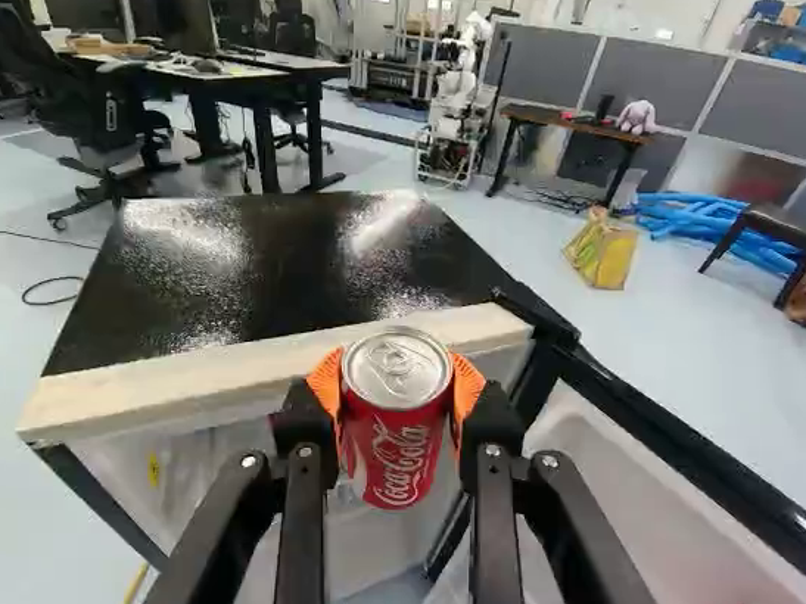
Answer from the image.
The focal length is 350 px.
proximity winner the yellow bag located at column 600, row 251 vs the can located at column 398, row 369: the can
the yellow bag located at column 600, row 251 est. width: 0.362 m
